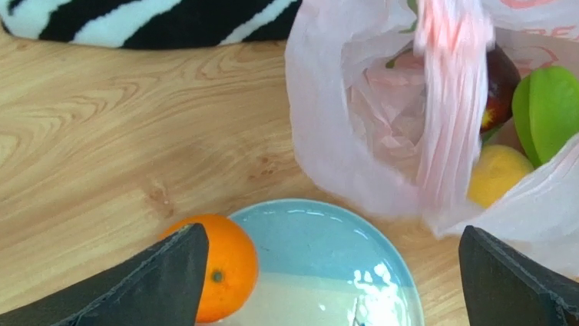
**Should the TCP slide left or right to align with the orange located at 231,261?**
Left

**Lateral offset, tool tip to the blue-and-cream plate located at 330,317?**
Left 0.004 m

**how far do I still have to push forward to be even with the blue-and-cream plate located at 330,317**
0.090 m

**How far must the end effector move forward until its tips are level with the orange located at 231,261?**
0.087 m

